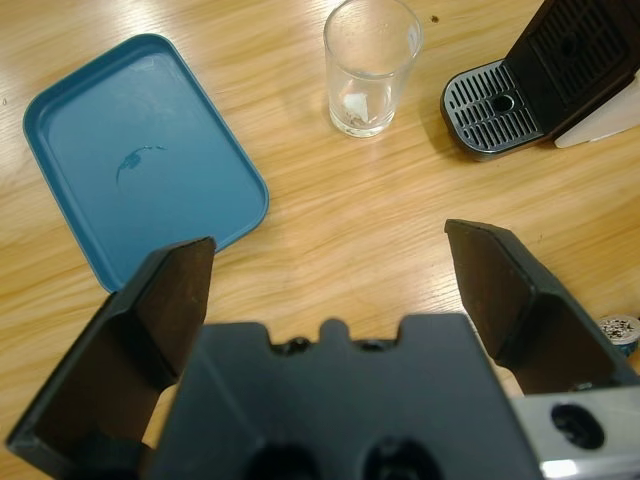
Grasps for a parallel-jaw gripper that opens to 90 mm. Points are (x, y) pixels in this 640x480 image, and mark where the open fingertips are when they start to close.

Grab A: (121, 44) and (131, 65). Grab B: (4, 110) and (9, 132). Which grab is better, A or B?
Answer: A

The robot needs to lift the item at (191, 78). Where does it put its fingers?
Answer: [[187, 93], [207, 79]]

